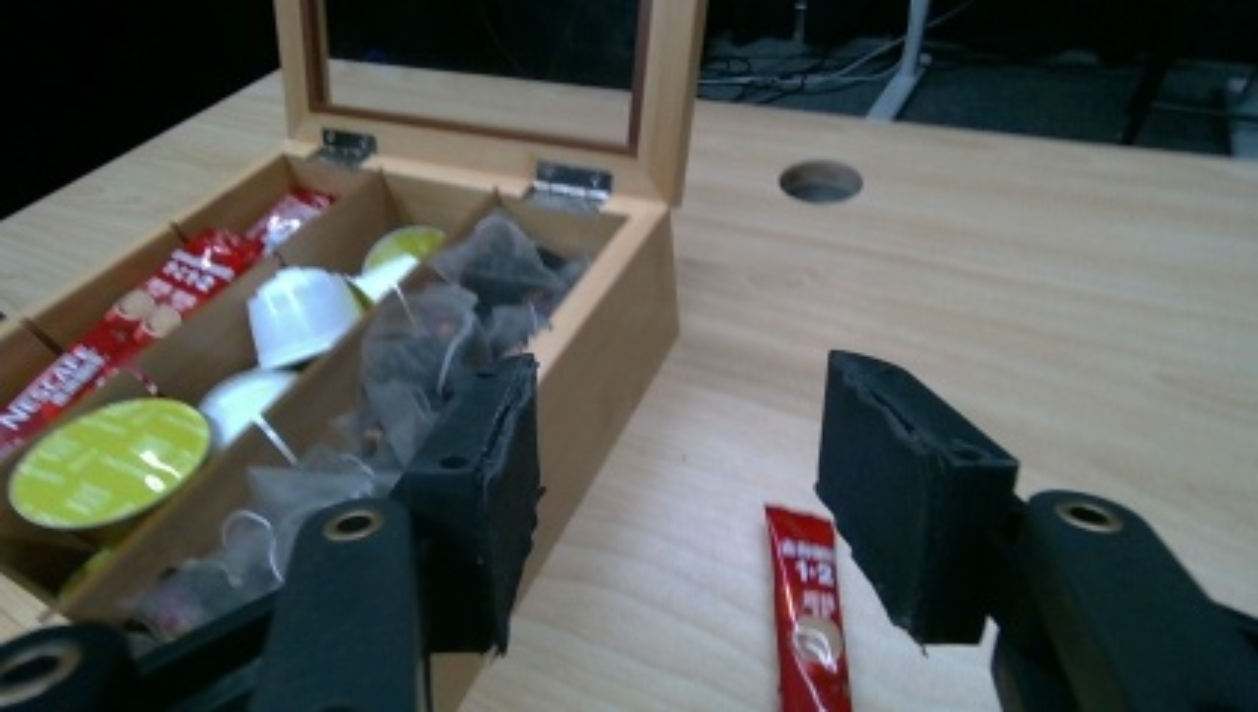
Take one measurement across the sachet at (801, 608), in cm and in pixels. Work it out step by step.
Actual size ≈ 2.0 cm
Endpoints: (775, 610), (837, 606)
Size in pixels = √((837 − 775)² + (610 − 606)²) = 62 px
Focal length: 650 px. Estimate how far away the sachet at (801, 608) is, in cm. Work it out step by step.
Depth = focal length × actual size / size in pixels = 650 × 2.0 / 62 = 21.0 cm
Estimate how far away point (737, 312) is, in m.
0.322
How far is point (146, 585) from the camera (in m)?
0.184
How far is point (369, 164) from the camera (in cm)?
31.6
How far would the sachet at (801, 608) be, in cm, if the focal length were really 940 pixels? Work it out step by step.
Depth = focal length × actual size / size in pixels = 940 × 2.0 / 62 = 30.3 cm
